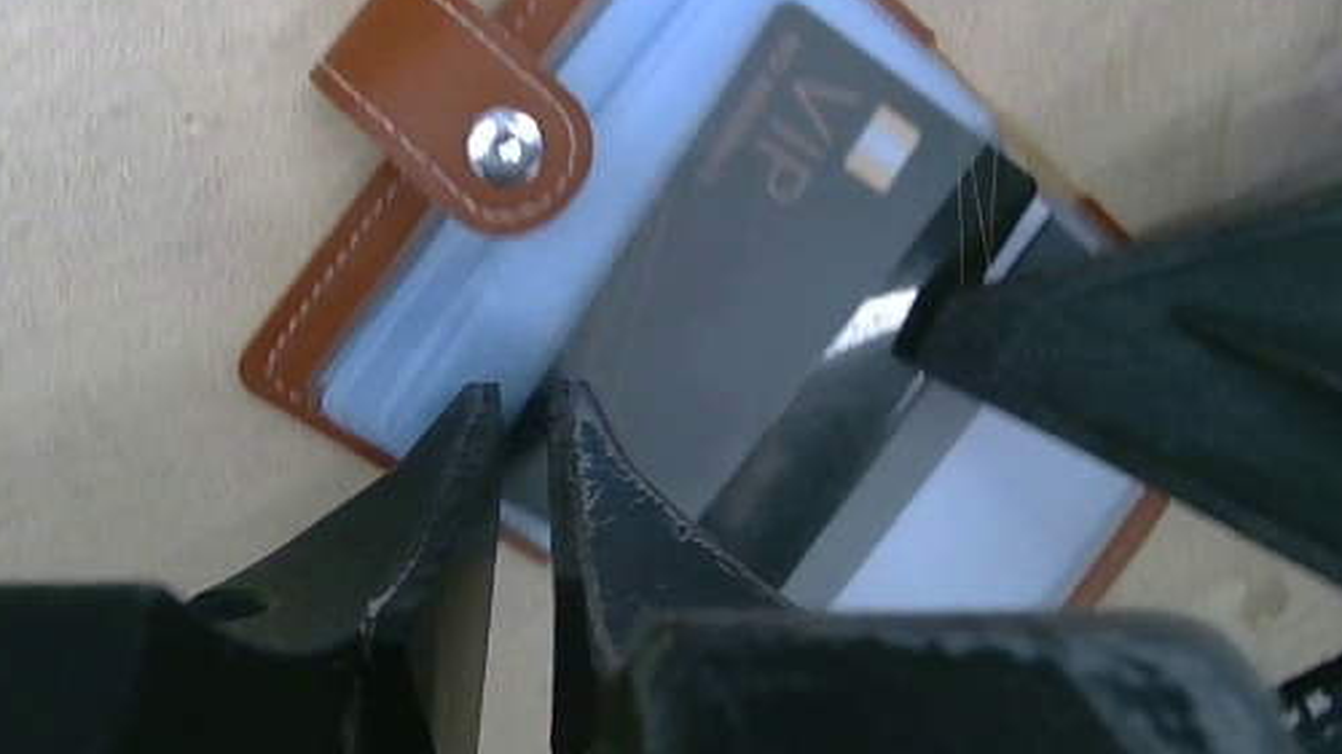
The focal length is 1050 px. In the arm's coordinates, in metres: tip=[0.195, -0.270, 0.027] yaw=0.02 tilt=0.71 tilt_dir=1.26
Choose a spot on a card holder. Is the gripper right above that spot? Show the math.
Card holder: pixel (452, 272)
Going straight down, the gripper lands at: (516, 393)
Error right in the picture ≈ -0.009 m
Error up in the picture ≈ 0.018 m
Picture right, in the arm's axes = (cos(yaw), sin(yaw)) = (cos(0.02), sin(0.02)) = (1.000, 0.020)
Picture up, in the arm's axes = (-sin(yaw), cos(yaw)) = (-0.020, 1.000)
Move = error right × picture right + error up × picture up = -0.009 × (1.000, 0.020) + 0.018 × (-0.020, 1.000) = (-0.009, 0.018) m
Target = tip + move = (0.195, -0.270) + (-0.009, 0.018) = (0.186, -0.252) m
Length of the move = √((-0.009)² + 0.018²) = 0.02012 m
Lined up (within 0.02 m)? 0.02012 ≥ 0.02, so no
